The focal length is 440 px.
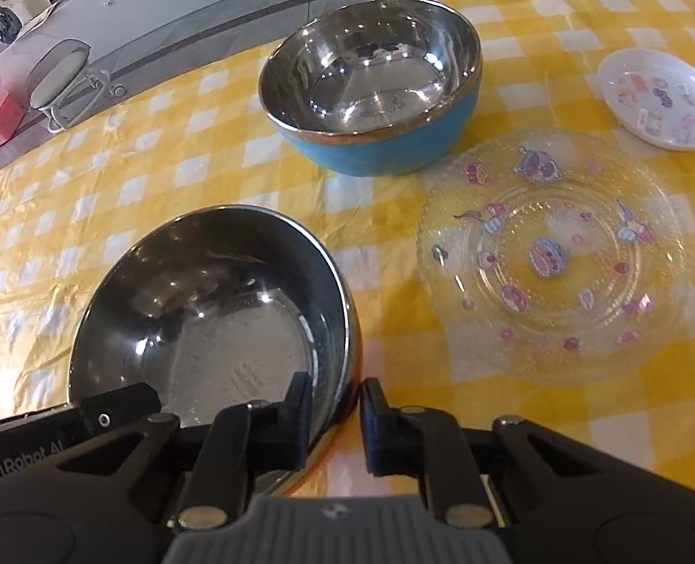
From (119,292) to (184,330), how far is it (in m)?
0.033

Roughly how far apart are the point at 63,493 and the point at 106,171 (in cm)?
39.9

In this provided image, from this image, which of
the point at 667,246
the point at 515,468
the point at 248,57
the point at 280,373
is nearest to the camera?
the point at 515,468

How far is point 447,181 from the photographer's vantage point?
24.6 cm

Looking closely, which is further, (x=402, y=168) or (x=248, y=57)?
(x=248, y=57)

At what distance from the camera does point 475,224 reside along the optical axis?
0.240 metres

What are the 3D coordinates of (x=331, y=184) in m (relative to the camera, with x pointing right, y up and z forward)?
(-0.010, 0.063, 0.287)

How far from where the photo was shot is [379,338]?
0.763 ft

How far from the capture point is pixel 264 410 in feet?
0.325

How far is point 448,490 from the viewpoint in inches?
2.54

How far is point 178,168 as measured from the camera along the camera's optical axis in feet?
1.122

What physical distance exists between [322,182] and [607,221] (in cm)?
17.7

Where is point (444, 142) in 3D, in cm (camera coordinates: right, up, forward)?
(5.3, 7.5, 23.4)

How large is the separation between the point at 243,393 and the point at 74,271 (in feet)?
0.828

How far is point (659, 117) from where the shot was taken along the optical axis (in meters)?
0.234

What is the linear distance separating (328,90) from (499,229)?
0.132 m

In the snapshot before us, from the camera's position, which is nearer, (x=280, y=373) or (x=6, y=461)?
(x=6, y=461)

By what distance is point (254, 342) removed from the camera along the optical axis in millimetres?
179

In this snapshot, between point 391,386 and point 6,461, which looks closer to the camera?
point 6,461

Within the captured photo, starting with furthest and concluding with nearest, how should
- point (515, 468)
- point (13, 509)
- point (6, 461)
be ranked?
1. point (6, 461)
2. point (515, 468)
3. point (13, 509)

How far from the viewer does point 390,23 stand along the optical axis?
0.248 m

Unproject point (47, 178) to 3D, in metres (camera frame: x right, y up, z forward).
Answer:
(-0.336, 0.117, 0.419)

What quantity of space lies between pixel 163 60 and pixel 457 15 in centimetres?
136.9
